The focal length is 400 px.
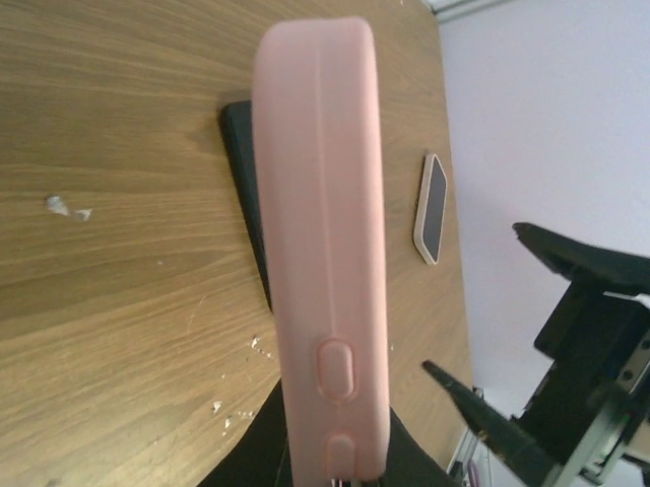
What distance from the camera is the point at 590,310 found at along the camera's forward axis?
0.242 metres

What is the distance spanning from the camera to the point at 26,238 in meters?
0.155

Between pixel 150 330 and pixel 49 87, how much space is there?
117 millimetres

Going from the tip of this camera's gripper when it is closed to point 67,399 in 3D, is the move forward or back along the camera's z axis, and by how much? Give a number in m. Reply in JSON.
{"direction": "forward", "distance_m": 0.070}

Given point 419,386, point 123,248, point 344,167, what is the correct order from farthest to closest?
point 419,386
point 123,248
point 344,167

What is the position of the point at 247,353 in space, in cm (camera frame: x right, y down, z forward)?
(-4.9, 6.8, 25.5)

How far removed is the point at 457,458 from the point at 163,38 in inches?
27.41

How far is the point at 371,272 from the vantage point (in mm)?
46

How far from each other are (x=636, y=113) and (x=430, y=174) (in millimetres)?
344

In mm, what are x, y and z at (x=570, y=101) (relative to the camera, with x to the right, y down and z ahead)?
(398, -235, 636)

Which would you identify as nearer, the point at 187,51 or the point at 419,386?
the point at 187,51

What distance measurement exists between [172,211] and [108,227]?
1.44 inches

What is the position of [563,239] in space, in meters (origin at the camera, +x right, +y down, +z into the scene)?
(0.130, -0.004, 0.214)

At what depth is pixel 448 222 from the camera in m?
0.660

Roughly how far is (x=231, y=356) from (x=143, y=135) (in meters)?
0.135

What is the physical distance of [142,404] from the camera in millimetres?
193

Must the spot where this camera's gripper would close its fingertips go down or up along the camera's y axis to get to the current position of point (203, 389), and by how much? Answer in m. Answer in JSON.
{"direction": "down", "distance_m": 0.046}

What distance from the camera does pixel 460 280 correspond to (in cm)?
70.6

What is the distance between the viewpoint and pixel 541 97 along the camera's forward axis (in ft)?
2.148

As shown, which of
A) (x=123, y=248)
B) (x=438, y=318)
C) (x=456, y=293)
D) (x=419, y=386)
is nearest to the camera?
(x=123, y=248)

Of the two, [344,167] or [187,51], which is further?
[187,51]

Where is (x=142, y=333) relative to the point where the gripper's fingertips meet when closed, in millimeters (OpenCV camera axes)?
(-90, 8, 100)

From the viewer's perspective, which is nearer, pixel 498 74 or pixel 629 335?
pixel 629 335

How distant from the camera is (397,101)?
19.38 inches

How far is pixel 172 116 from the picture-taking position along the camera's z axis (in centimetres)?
21.4

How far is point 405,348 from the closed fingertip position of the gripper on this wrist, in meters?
0.403

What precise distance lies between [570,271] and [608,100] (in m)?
0.531
